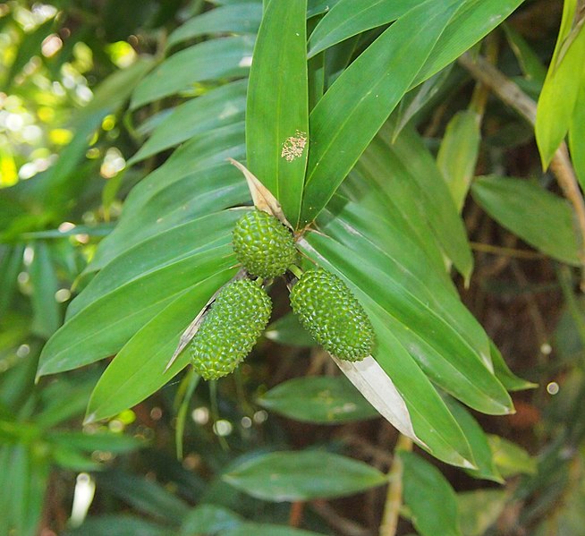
How much does the immature fruit at pixel x=230, y=328 measure along its longest side? No need to be exact. Reply in plain English. -> Around 32mm, longest side.
How far should the jaws open to grab the green leaf at pixel x=397, y=360? No need to be exact. Reply in plain English. -> About 20mm.
Give me a length estimate for the green leaf at pixel x=397, y=360. No need to be exact. Reply in plain English. -> close to 91mm
distance from camera to the fruit cluster? No need to be exact. Reply in plain English. -> Looks like 273mm.
